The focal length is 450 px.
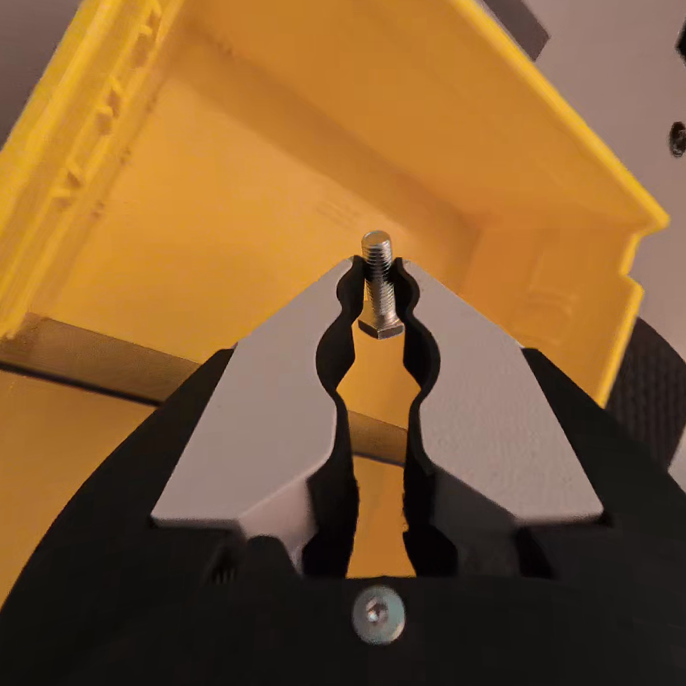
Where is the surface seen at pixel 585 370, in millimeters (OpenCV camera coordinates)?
(109, 11, 193)

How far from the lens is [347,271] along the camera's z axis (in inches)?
4.69

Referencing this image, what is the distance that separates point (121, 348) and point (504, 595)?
0.172 m

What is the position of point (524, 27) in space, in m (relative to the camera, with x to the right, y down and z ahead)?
(0.115, -0.199, 0.254)

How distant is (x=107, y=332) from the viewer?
0.192m

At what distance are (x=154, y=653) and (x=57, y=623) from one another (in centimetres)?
1.5

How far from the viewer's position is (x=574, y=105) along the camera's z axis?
28.5cm

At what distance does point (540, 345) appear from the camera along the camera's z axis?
0.213 metres

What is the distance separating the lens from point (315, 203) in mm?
217

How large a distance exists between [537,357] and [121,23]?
0.379ft

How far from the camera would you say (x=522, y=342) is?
221 mm

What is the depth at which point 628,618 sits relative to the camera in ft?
0.166

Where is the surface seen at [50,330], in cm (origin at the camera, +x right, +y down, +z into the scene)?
(-9.9, -0.6, 16.6)

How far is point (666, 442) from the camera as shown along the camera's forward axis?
408 mm

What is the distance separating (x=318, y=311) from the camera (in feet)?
0.346
